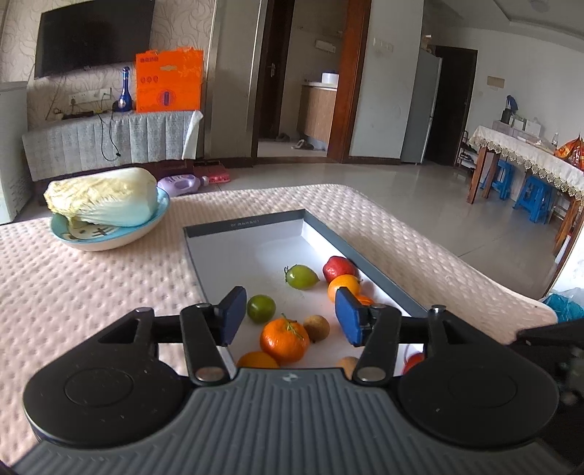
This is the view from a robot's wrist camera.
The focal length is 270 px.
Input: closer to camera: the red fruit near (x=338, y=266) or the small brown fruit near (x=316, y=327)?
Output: Closer: the small brown fruit
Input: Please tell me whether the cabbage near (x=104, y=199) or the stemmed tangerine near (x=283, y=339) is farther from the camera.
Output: The more distant is the cabbage.
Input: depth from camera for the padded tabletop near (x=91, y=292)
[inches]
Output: The depth is 9.4 in.
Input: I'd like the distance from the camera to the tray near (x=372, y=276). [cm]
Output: Around 28.1 cm.
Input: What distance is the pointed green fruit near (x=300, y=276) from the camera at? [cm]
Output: That's 28.3 cm.
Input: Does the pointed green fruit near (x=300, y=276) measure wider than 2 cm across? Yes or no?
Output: Yes.
